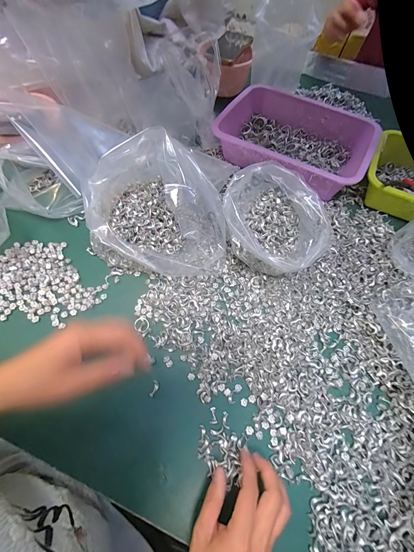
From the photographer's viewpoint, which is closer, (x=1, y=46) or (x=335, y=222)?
(x=335, y=222)

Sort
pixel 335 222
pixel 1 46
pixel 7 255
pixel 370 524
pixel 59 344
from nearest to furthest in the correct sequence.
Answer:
pixel 59 344
pixel 370 524
pixel 7 255
pixel 335 222
pixel 1 46

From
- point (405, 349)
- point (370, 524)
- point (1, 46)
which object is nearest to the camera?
point (370, 524)

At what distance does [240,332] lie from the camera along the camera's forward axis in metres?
0.383

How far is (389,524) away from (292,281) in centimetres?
30.3

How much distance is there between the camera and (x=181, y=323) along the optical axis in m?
0.395

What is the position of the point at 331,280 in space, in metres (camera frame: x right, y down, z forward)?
(0.206, 0.007, 0.432)

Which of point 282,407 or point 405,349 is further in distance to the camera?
point 405,349

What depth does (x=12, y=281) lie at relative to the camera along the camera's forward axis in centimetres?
41.6

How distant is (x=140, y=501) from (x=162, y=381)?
125mm

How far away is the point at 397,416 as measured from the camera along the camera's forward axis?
0.341 meters

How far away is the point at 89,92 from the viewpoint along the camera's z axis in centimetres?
57.8

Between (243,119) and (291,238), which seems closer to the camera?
(291,238)

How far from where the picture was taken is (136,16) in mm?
558

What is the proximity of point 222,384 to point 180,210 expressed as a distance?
0.276 meters

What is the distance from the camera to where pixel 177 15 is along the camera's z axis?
632 mm

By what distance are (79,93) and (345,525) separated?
839mm

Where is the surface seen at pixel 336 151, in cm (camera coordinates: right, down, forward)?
(28.1, -27.1, 57.1)

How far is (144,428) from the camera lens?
32.6 centimetres

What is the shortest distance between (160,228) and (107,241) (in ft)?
0.285

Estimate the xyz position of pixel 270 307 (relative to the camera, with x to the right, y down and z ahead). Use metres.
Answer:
(0.100, 0.049, 0.413)

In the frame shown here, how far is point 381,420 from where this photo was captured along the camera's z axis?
339 millimetres

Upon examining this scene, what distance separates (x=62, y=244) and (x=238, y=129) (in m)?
0.432
